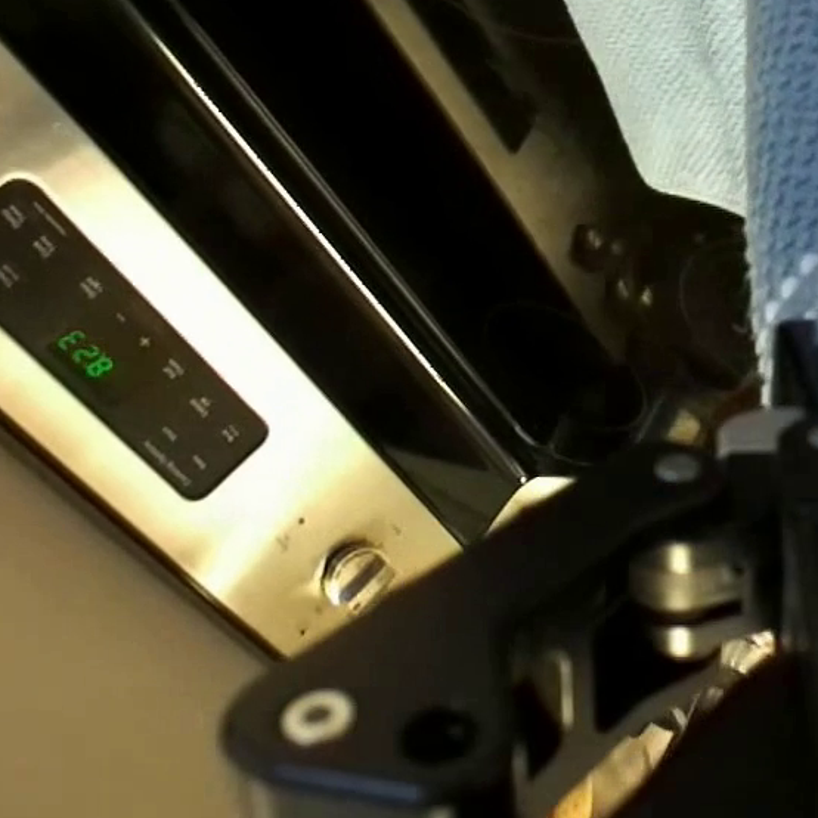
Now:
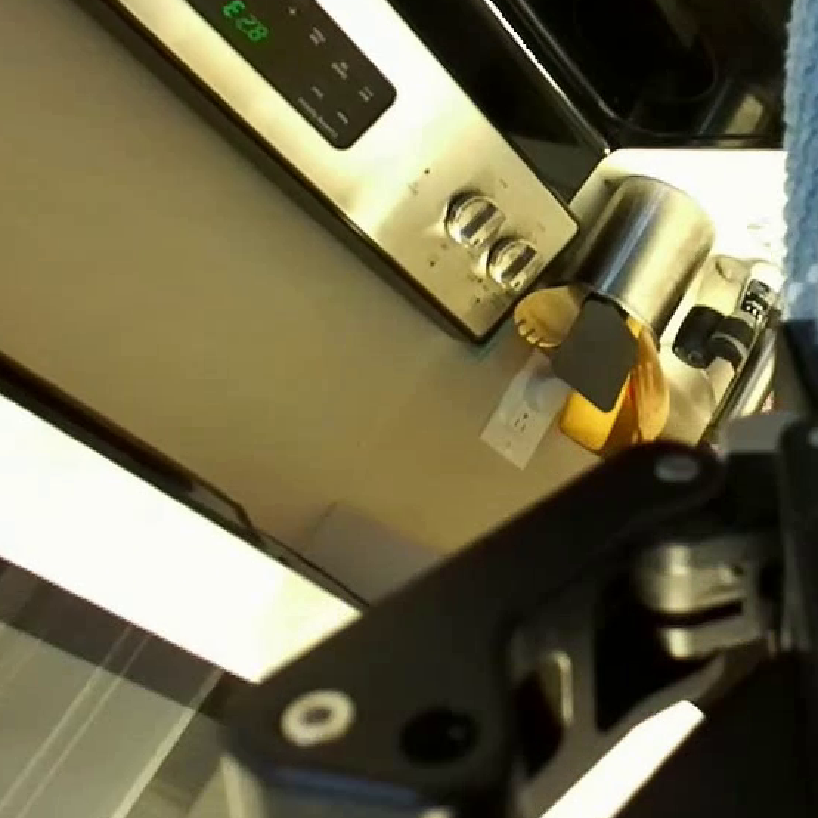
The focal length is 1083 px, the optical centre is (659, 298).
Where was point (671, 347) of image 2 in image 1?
hidden
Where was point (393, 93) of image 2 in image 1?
[264, 430]
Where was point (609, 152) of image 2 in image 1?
[525, 481]
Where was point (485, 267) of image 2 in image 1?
hidden
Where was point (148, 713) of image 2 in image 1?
out of view
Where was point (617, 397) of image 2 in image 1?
hidden
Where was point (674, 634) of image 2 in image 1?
moved
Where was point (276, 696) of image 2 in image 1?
on the gripper
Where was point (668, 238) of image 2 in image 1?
hidden
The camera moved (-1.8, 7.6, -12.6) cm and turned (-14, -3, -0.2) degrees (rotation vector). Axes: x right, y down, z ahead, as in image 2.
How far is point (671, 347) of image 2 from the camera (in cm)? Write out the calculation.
In image 1: hidden, so can't triangulate
Depth by eye ≈ 125.0 cm
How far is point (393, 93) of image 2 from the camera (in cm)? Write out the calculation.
In image 1: (264, 430)
Lens distortion: small
With the camera's turn undone = (264, 430) rotated by (14, 3, 0.2) degrees = (327, 163)
Shift in y = 163 − 93 = 70 px
Pixels from centre = 163 − 298 = -135 px
Depth = (focal length × move down − pixels from centre × move ahead) / shift = (1083 × 7.6 − (-135) × (-12.6)) / 70 = (8230.8 − 1701) / 70 = 6529.8 / 70 = 93.3 cm
